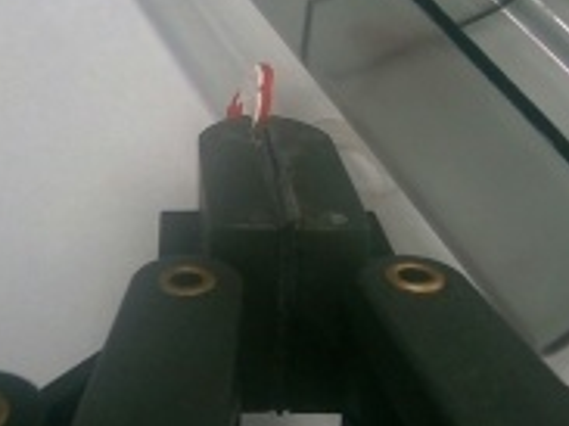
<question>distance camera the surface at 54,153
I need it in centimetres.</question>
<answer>The depth is 12.4 centimetres.</answer>
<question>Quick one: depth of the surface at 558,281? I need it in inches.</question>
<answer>Depth: 4.6 inches.</answer>
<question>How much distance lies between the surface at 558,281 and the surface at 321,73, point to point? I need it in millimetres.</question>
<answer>57 millimetres or so.</answer>
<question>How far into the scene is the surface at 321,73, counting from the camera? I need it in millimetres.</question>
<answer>Approximately 136 millimetres.</answer>
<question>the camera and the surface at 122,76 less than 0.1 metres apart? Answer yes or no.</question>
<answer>no</answer>
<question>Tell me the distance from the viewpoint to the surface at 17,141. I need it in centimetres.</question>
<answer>Maybe 12.5 centimetres.</answer>
